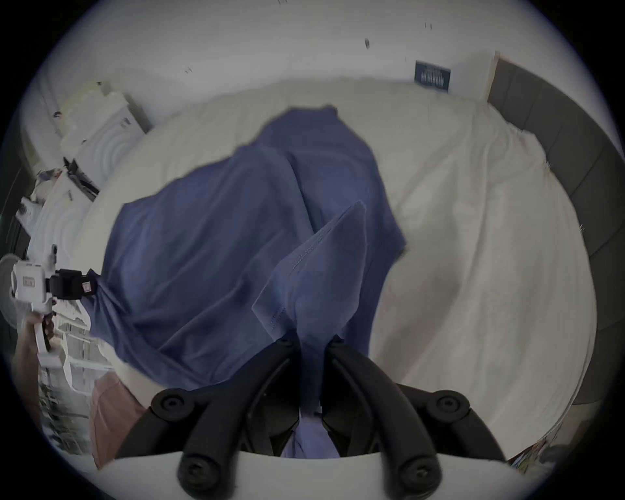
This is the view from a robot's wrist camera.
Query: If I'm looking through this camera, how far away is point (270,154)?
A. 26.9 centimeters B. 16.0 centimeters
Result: A
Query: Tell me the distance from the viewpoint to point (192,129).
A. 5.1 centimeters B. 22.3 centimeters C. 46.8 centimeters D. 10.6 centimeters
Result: C
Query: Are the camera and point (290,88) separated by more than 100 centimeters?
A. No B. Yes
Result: A
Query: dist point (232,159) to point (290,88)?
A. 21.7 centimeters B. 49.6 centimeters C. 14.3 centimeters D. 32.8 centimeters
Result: B
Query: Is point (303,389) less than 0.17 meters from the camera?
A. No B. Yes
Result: B
